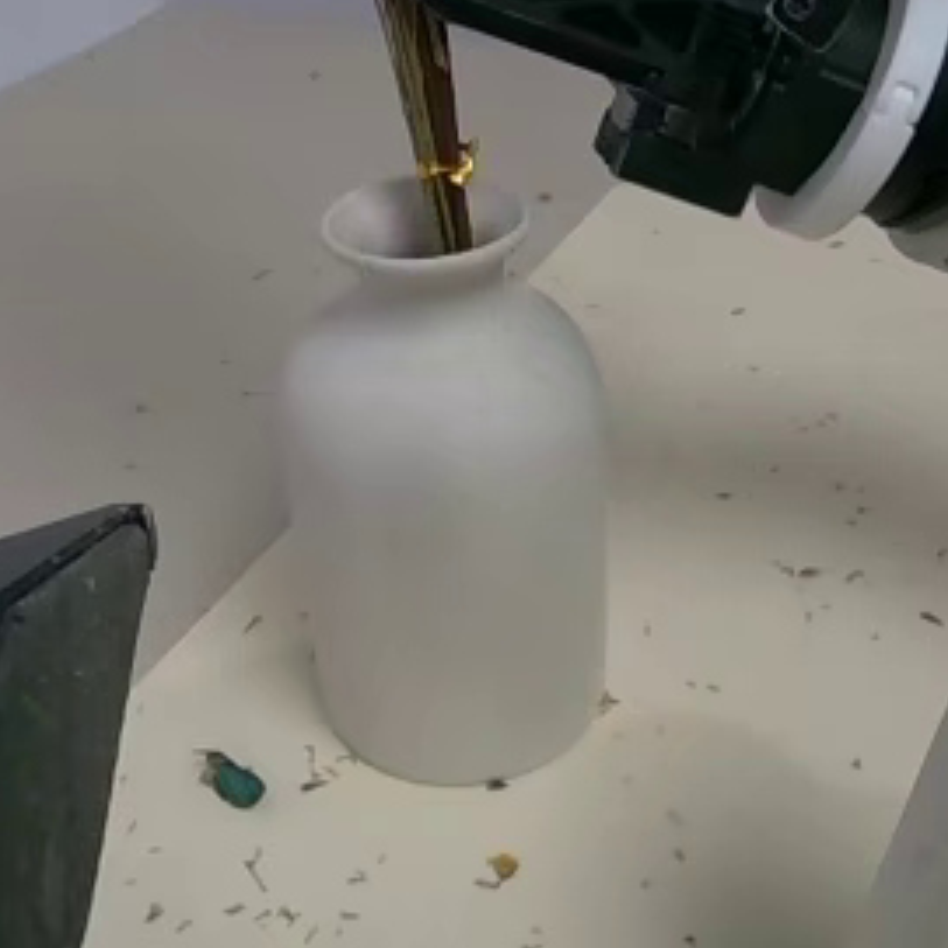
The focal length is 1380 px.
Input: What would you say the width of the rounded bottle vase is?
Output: 7.4cm
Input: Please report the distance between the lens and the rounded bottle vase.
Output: 30.1cm
